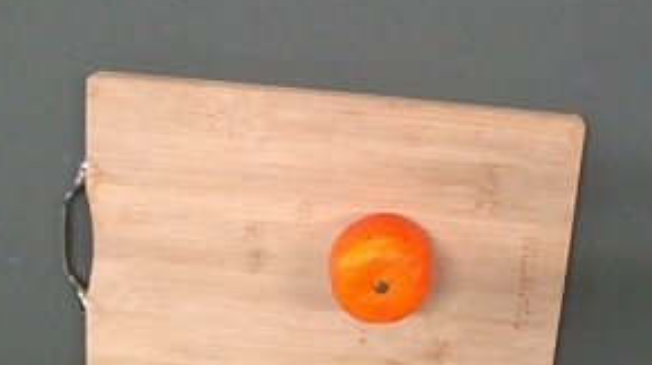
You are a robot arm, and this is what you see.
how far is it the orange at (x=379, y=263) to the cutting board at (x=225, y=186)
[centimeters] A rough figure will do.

12

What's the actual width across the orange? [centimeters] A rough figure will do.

6

